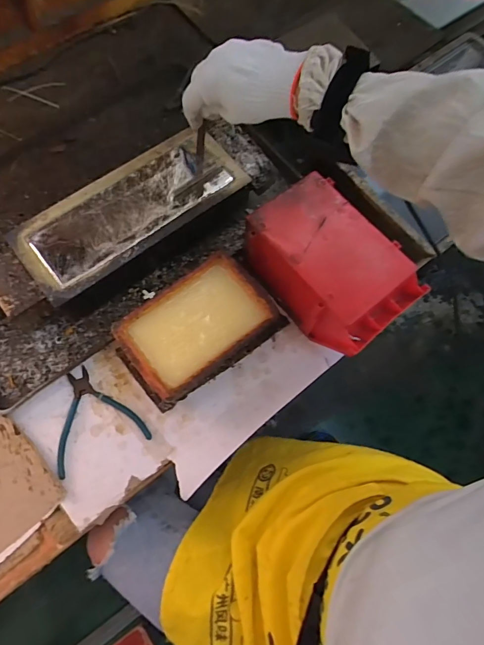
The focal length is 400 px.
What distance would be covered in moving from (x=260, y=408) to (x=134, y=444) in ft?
0.604

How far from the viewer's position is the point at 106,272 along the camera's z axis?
0.548 metres

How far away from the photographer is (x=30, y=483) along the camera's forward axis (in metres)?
0.548

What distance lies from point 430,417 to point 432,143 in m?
1.369

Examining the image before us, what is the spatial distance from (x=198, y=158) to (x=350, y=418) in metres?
1.166

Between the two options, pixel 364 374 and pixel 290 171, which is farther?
pixel 364 374

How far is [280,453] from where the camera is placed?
63.7 cm

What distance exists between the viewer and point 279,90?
1.278ft

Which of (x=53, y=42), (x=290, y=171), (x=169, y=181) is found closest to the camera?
(x=169, y=181)

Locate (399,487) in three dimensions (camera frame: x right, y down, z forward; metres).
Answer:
(0.198, 0.208, 0.498)

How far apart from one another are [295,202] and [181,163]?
193mm

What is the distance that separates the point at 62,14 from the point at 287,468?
987 mm

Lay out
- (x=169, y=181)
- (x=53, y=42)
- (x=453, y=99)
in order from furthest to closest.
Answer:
1. (x=53, y=42)
2. (x=169, y=181)
3. (x=453, y=99)

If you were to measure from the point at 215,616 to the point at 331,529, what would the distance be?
7.65 inches

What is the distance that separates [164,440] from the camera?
1.838ft

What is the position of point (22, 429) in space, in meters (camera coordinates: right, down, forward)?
(-0.306, 0.149, 0.551)

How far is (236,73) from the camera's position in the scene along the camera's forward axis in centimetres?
37.2

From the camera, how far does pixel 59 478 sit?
53.3 cm

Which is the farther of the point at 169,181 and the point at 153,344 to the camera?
the point at 169,181

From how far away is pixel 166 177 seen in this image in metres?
0.605

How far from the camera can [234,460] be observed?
2.229ft

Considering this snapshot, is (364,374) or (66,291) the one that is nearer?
(66,291)

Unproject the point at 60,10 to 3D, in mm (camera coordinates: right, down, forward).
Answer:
(-371, -639, 809)
